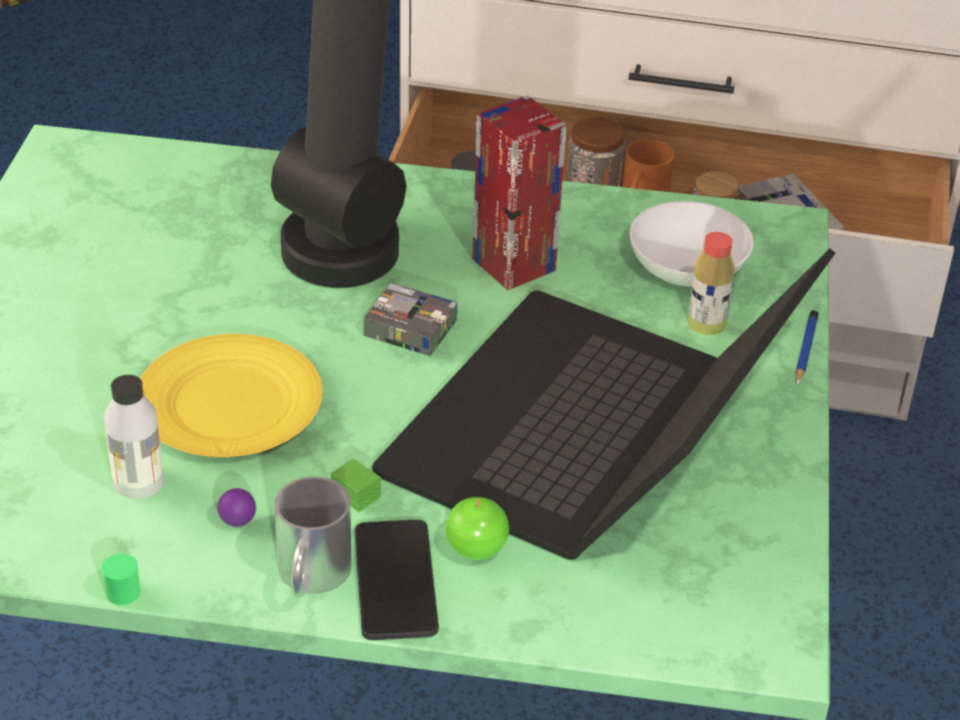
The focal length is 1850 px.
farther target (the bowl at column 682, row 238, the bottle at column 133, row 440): the bowl
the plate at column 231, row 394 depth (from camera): 6 ft
